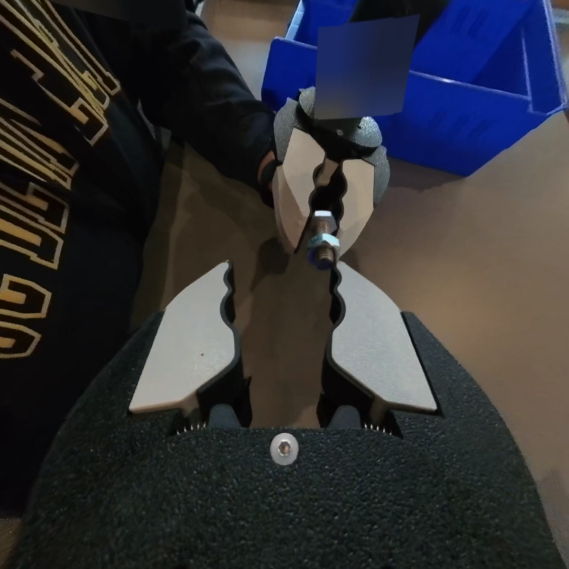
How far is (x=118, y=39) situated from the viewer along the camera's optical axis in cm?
23.7

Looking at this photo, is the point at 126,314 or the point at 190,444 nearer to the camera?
the point at 190,444

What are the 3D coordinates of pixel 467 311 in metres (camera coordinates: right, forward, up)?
(0.200, 0.261, -0.029)

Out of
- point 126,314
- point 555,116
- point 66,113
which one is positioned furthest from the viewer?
point 555,116

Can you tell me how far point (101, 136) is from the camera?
0.187 metres

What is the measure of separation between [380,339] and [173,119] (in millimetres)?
341

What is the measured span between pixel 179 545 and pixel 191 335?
51 millimetres

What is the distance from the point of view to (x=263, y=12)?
0.406 meters

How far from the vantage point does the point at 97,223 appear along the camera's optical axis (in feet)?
0.620

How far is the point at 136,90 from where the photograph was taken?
11.09 inches

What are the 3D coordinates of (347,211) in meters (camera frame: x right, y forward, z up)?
(0.041, 0.154, 0.047)

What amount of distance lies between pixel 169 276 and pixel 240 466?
0.238m

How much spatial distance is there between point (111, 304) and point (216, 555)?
0.675 ft

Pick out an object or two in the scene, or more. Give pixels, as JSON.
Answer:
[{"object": "bolt", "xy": [323, 228]}]

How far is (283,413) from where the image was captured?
0.218m

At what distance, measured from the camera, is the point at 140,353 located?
73 millimetres

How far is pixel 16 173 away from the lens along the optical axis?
139 mm

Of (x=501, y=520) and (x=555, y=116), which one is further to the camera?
(x=555, y=116)
